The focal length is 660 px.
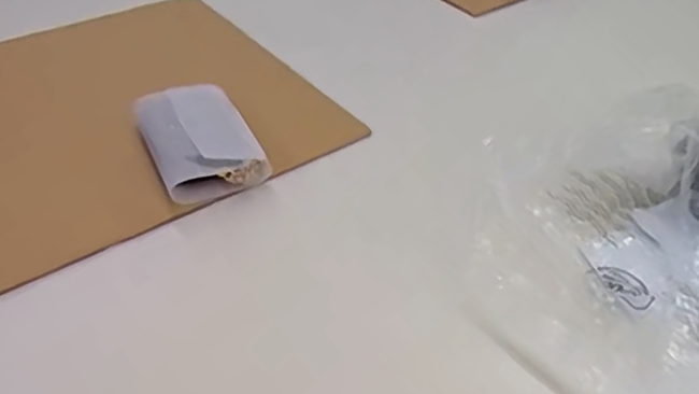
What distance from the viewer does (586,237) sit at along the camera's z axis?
559 millimetres

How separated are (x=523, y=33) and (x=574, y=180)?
1.142 ft

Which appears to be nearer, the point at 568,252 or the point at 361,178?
the point at 568,252

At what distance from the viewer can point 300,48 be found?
106.5 cm

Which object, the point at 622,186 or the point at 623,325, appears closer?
the point at 623,325

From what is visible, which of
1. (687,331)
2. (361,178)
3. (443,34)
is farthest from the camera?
(443,34)

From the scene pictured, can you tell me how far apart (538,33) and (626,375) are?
55.5 cm

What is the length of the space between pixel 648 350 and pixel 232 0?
0.889 meters

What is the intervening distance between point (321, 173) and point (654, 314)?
0.295 meters

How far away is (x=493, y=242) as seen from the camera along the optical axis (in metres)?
0.550

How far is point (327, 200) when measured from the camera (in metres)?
0.581

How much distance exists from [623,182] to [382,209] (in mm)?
232

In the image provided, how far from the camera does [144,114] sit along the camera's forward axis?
2.007 feet

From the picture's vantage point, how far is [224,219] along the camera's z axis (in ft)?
1.878

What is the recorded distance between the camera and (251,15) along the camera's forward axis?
1110 mm

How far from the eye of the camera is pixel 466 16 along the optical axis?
92.9cm

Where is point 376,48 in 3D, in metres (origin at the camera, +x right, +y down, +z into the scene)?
(0.042, -0.224, 1.006)

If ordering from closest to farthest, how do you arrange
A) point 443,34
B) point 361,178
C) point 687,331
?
point 687,331, point 361,178, point 443,34

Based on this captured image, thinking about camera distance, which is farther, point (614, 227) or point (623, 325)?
point (614, 227)

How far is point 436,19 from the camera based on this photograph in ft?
3.130

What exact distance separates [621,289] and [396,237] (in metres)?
0.180

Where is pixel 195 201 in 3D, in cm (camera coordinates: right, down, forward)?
(-13.3, 0.4, 57.1)

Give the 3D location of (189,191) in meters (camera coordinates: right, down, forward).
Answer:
(-0.137, -0.005, 0.568)
